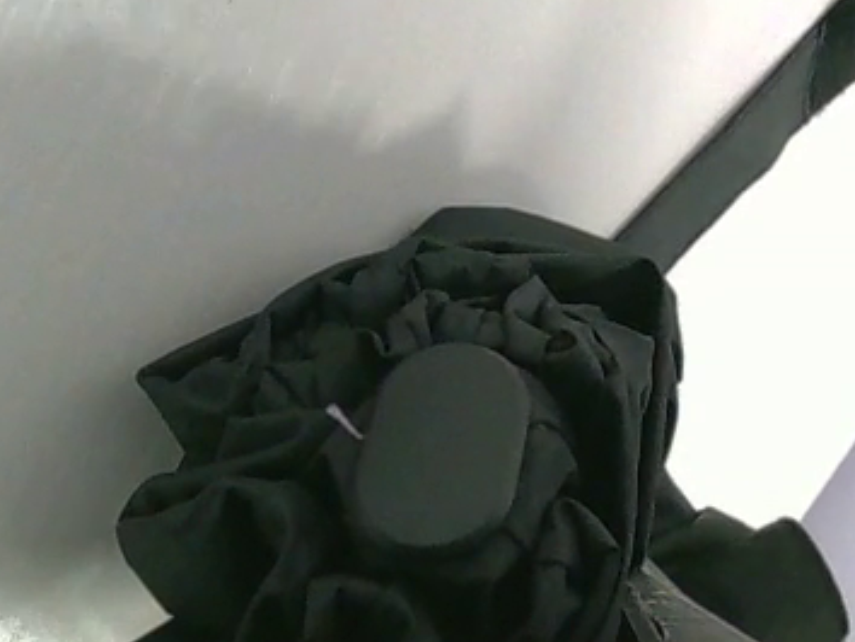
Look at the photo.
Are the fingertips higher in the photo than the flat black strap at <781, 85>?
No

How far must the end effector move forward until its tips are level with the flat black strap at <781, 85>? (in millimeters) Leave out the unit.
107

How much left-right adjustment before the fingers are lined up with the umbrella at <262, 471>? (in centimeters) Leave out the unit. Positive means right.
-1.9

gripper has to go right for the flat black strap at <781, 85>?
Yes

